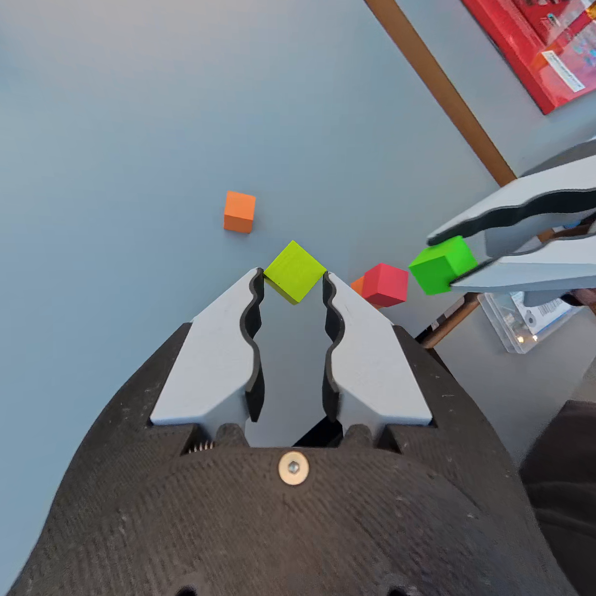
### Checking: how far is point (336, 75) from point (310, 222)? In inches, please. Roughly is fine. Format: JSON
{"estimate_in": 9}

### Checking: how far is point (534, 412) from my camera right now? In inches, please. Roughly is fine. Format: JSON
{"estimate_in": 11}

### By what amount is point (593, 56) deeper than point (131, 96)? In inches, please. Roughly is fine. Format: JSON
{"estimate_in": 11}

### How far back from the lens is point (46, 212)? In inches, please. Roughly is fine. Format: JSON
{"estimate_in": 8}

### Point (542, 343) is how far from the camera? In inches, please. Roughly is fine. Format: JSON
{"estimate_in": 13}

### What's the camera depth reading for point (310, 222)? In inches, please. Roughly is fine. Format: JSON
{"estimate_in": 11}

